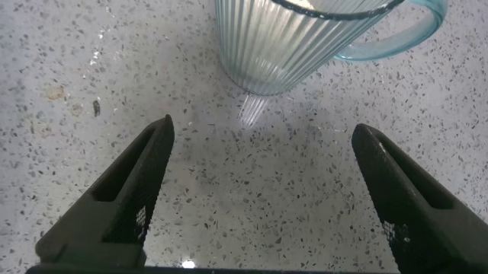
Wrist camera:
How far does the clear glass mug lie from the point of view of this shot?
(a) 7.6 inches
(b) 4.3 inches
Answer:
(b) 4.3 inches
